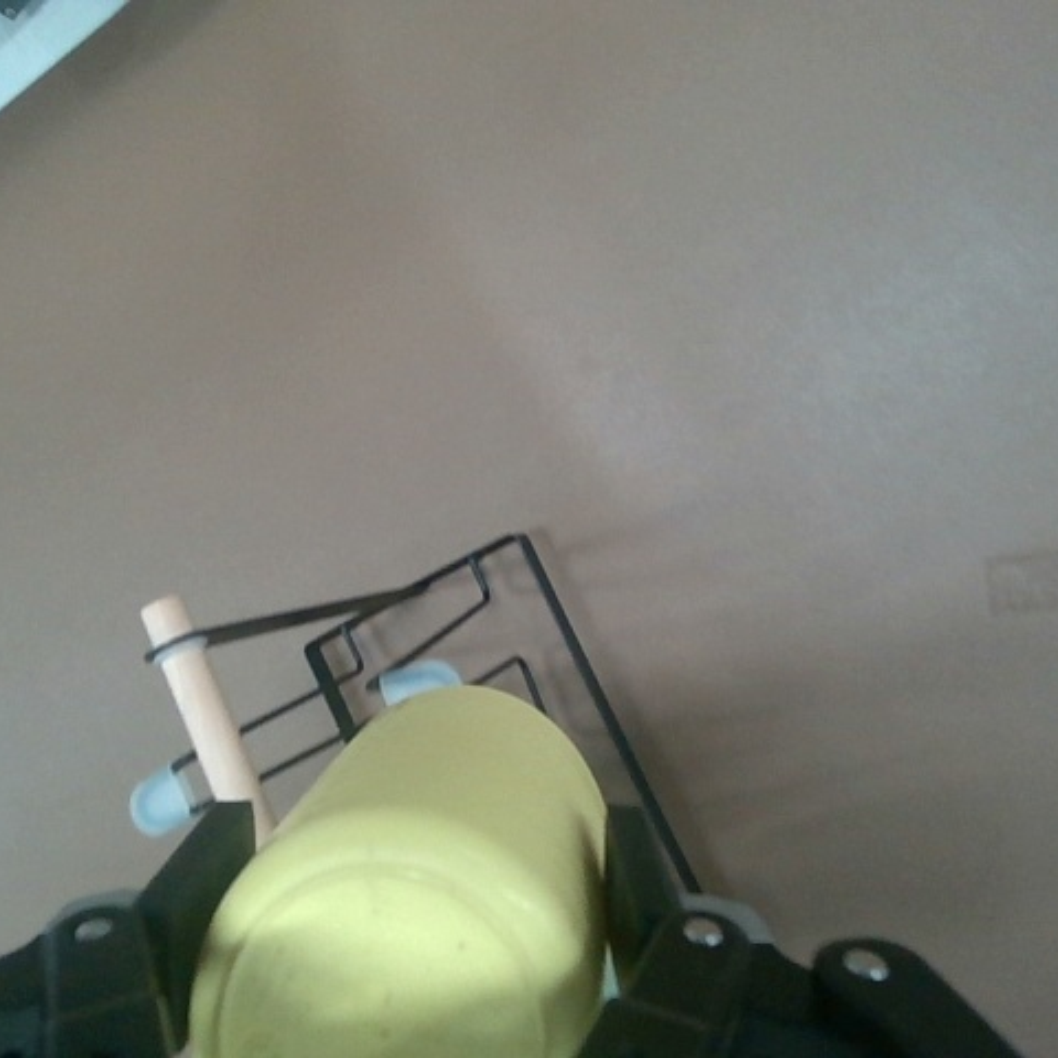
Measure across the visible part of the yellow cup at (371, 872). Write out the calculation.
True size ≈ 5.4 cm
Edges: (243, 872), (600, 872)
Size in pixels = 600 − 243 = 357 px
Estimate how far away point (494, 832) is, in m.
0.12
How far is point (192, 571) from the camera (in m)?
0.47
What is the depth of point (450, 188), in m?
0.41
